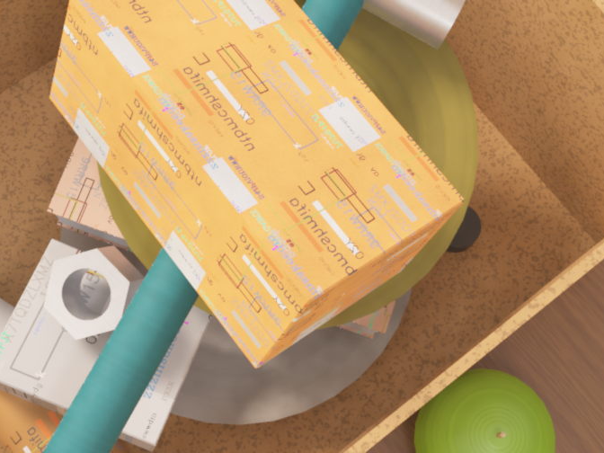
Q1. What depth does the camera see the box at (249, 156) at? In centimetres, please. Digits only.
A1. 34.5

Q2. Tell me how far into the scene the spot at pixel (181, 345) sits, measured from the camera. In centimetres, please. Digits only.
A2. 46.4

Q3. the nut at (71, 299) or the spot at pixel (150, 123) nearer to camera
A3. spot at pixel (150, 123)

Q4. Need the farther of the spot at pixel (113, 268) and the spot at pixel (93, 64) from the camera.
A4. spot at pixel (113, 268)

Q5. Now find how far the box at (249, 156) is from the nut at (71, 299). In centimetres, please. Digits only.
A5. 15.0

